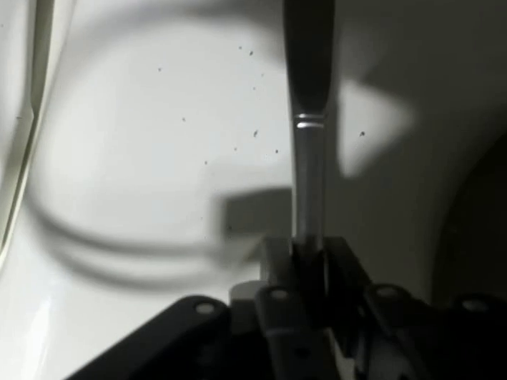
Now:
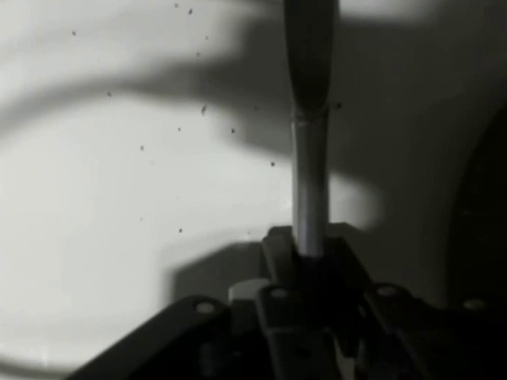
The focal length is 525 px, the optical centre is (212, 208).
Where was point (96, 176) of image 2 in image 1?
[167, 182]
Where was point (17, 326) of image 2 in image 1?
[104, 290]
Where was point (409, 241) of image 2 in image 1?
[404, 242]
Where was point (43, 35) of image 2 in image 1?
[133, 68]
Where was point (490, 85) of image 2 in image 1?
[485, 119]
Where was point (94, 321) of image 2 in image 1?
[159, 291]
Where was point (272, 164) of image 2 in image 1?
hidden
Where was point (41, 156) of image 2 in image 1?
[127, 164]
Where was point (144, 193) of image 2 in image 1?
[202, 196]
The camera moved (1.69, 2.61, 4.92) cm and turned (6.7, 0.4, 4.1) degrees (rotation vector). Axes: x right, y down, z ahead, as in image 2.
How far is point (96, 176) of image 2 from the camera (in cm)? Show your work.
In image 1: (167, 182)
Lens distortion: small
With the camera's turn undone = (167, 182) rotated by (-6.7, -0.4, -4.1) degrees = (164, 247)
Disparity in y = 247 - 176 = 71 px
Pixels from centre = 247 - 208 = 39 px
Depth = (focal length * move down - pixels from centre * move ahead) / disparity = (525 * 2.61 - 39 * 4.92) / 71 = (1370.25 - 191.88) / 71 = 1178.37 / 71 = 16.6 cm
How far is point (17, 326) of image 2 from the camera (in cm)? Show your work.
In image 1: (104, 290)
Lens distortion: small
With the camera's turn undone = (104, 290) rotated by (-6.7, -0.4, -4.1) degrees = (106, 362)
Disparity in x = 106 - 17 = 89 px
Pixels from centre = 106 - 212 = -106 px
Depth = (focal length * move right - pixels from centre * move ahead) / disparity = (525 * 1.69 - (-106) * 4.92) / 89 = (887.25 - (-521.52)) / 89 = 1408.77 / 89 = 15.8 cm
